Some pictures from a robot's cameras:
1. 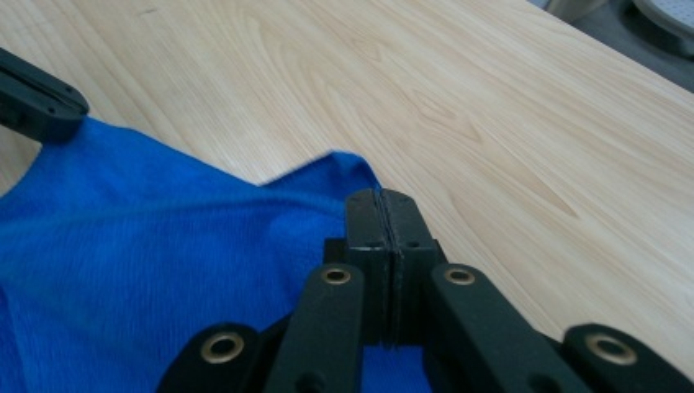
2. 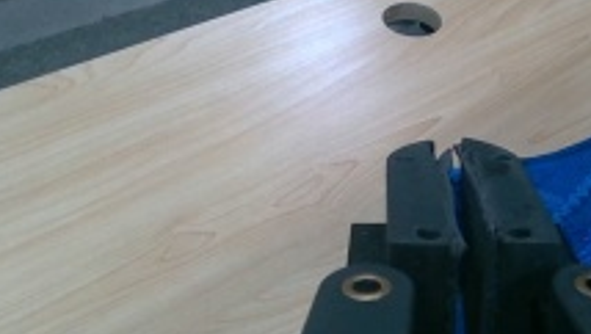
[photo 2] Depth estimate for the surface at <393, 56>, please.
About 45.4 centimeters.
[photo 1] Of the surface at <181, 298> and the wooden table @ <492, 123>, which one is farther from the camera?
The wooden table @ <492, 123>.
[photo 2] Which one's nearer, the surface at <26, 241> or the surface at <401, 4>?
The surface at <26, 241>.
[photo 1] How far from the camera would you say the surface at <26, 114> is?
About 15.3 centimeters.
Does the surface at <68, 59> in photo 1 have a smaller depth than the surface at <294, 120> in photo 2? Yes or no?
Yes.
